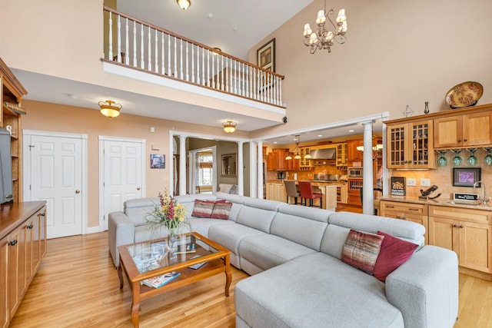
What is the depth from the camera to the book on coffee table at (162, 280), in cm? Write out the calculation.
Edge pixels: (141, 284), (180, 273)
Real span parallel to the image plane ≈ 36.0 cm
Apparent span = sqrt((180 - 141)^2 + (284 - 273)^2) = 41 px
Focal length ≈ 220 px
Depth = focal length * real span / apparent span = 220 * 36.0 / 41 = 193.2 cm
